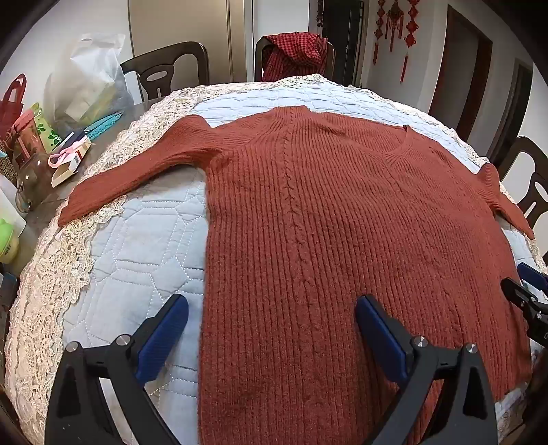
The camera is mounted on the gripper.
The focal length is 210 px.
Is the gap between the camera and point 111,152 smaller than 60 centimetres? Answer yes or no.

yes

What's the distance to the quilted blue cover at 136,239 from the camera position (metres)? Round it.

0.14

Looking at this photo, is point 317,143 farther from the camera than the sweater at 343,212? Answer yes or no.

yes

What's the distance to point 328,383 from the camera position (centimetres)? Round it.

8

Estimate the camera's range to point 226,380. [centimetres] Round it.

8

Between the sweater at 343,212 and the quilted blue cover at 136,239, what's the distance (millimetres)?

156

